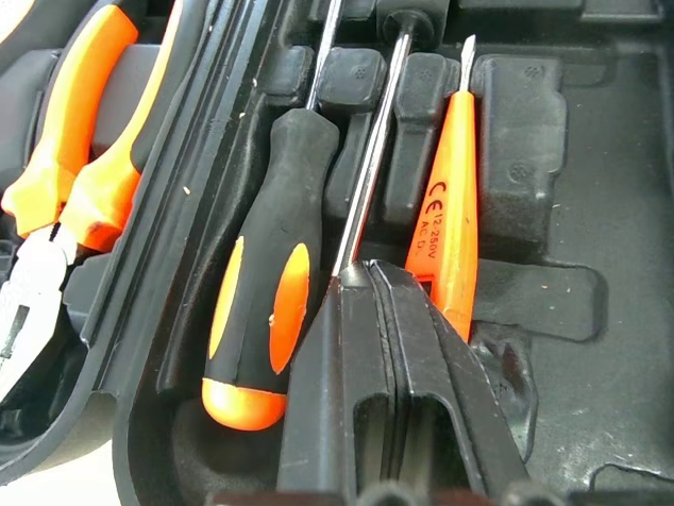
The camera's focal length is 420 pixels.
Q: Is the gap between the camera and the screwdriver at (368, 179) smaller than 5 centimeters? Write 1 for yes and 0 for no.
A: 0
